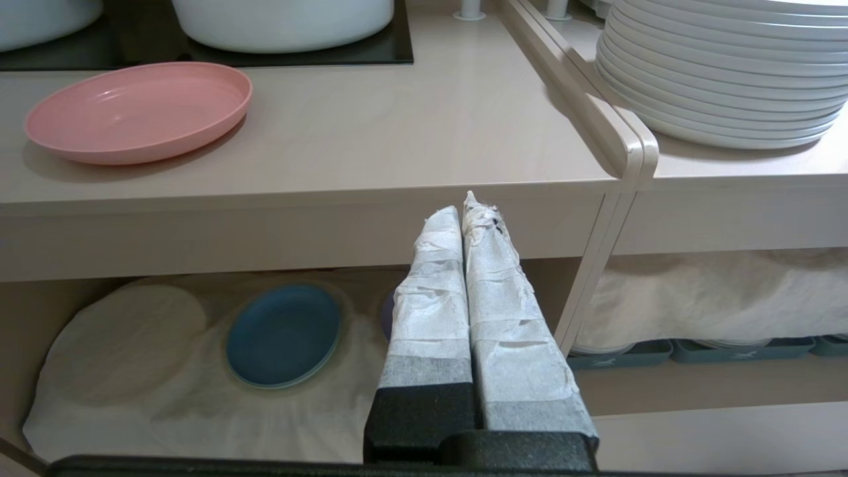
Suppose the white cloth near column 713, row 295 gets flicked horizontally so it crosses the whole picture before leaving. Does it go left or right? left
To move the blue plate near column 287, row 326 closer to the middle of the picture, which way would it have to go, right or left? right
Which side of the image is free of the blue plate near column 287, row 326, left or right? right
